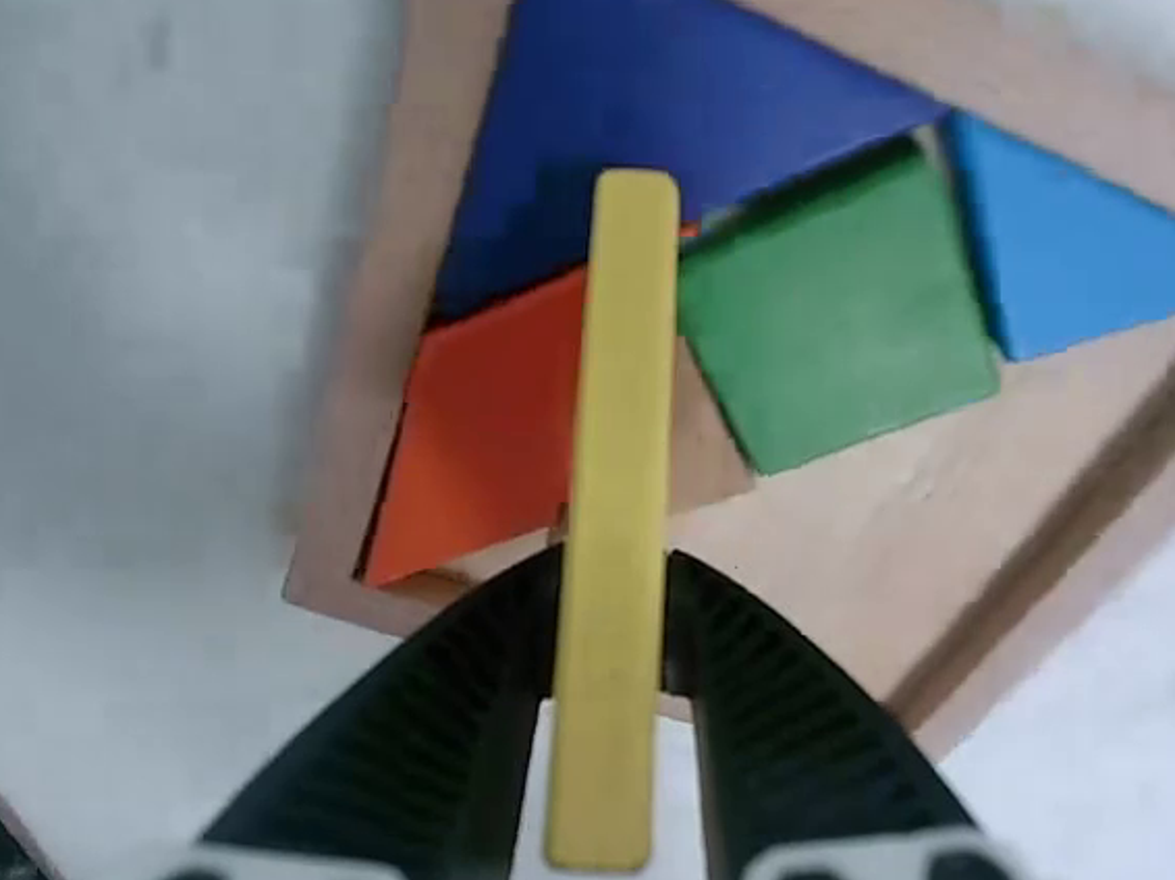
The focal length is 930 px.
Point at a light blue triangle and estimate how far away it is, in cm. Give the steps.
Position in the image: (1072, 241)
Opposite edges: (1038, 355), (1119, 189)
Apparent span = sqrt((1119 - 1038)^2 + (355 - 189)^2) = 185 px
Real span: about 2.2 cm
Distance from the camera = focal length * real span / apparent span = 930 * 2.2 / 185 = 11.1 cm
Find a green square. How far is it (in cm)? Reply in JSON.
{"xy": [833, 324], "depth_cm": 11.8}
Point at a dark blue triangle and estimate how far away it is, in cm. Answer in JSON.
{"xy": [657, 117], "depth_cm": 10.6}
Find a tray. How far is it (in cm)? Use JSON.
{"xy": [947, 532], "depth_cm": 14.8}
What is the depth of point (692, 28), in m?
0.10
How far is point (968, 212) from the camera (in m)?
0.12
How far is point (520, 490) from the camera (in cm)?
13.4
